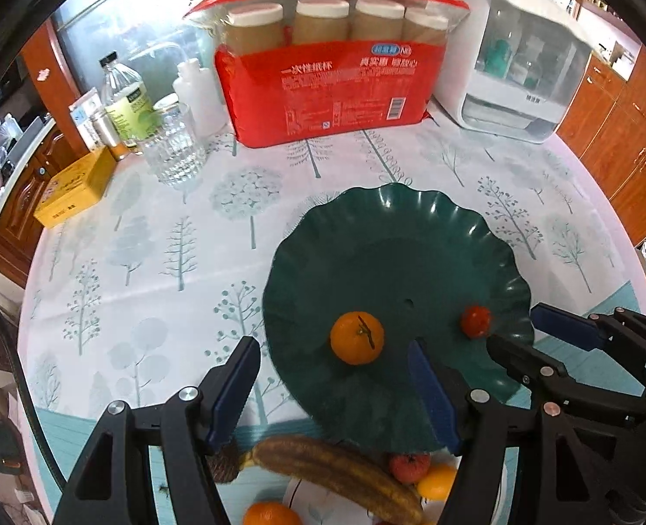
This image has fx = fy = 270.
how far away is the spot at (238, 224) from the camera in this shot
10.8 in.

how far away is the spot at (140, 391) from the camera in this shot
7.5 in.

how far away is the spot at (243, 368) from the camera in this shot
3.7 in.

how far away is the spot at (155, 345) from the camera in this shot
8.4 in.

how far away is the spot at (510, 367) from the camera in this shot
4.2 in.

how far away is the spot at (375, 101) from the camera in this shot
11.8 in.

